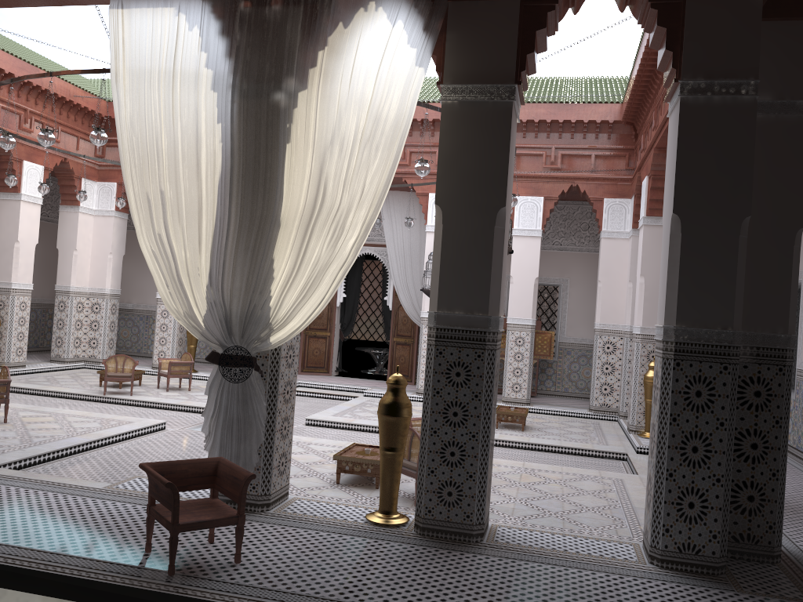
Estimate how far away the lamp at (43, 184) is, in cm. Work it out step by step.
Opposite edges: (45, 148), (45, 195)
True size ~ 33.9 cm
Size in the image = 195 - 148 = 47 px
Focal length ~ 700 px
Distance = focal length * true size / size in the image = 700 * 33.9 / 47 = 504.9 cm
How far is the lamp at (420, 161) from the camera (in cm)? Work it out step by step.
Opposite edges: (428, 112), (418, 176)
True size ~ 31.5 cm
Size in the image = sqrt((428 - 418)**2 + (176 - 112)**2) = 65 px
Distance = focal length * true size / size in the image = 700 * 31.5 / 65 = 339.2 cm
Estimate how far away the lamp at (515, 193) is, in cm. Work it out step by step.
Opposite edges: (516, 149), (512, 213)
True size ~ 38.5 cm
Size in the image = sqrt((516 - 512)**2 + (213 - 149)**2) = 64 px
Distance = focal length * true size / size in the image = 700 * 38.5 / 64 = 421.1 cm
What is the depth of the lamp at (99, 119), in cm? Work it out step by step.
Opposite edges: (106, 80), (93, 144)
True size ~ 30.0 cm
Size in the image = sqrt((106 - 93)**2 + (144 - 80)**2) = 65 px
Distance = focal length * true size / size in the image = 700 * 30.0 / 65 = 323.1 cm
